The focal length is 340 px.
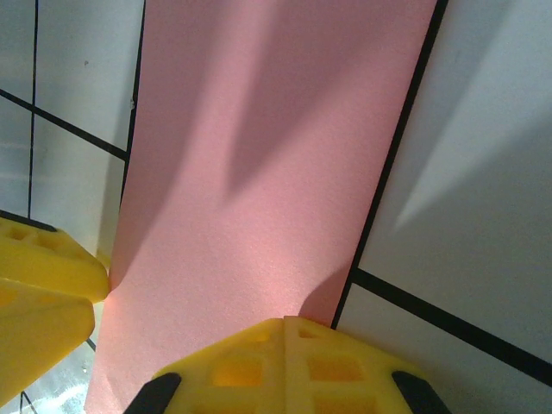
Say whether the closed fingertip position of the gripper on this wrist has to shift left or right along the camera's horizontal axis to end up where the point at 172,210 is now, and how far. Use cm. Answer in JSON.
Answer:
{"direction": "left", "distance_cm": 3.9}

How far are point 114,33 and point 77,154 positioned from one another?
0.199ft

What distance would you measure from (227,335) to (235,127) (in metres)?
0.065

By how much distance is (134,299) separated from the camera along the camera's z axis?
5.52 inches

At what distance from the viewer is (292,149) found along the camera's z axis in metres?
0.088

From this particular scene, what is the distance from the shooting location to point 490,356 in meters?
0.066

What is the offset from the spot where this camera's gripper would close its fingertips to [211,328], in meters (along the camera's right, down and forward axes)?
(-0.023, 0.005, 0.021)

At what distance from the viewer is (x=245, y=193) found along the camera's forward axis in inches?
3.92

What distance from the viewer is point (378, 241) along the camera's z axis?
0.253 ft

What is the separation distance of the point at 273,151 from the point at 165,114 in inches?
1.95

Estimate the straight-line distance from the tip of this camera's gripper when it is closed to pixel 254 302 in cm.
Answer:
1.4

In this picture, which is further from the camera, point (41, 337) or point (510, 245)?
point (41, 337)

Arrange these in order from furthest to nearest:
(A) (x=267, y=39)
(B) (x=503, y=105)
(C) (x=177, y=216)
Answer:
1. (C) (x=177, y=216)
2. (A) (x=267, y=39)
3. (B) (x=503, y=105)

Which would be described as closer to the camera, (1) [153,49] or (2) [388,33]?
(2) [388,33]

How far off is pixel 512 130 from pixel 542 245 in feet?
0.069

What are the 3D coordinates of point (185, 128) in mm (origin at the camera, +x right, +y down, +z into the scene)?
(-30, -27, 113)

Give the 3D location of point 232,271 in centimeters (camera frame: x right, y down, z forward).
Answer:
(-1.3, 1.9, 10.5)

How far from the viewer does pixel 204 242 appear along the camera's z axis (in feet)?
0.367

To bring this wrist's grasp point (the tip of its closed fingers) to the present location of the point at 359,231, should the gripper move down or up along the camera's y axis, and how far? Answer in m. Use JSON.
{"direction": "up", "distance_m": 0.029}

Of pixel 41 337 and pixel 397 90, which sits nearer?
pixel 397 90

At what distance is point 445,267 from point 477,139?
26mm

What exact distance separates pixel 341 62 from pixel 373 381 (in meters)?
0.068

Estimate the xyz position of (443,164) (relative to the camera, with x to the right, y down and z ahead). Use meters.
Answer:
(0.034, -0.009, 0.068)

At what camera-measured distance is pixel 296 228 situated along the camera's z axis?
9.0 centimetres

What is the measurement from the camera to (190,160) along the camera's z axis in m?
0.113

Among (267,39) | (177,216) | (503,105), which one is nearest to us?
(503,105)

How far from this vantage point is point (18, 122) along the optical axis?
0.204 metres
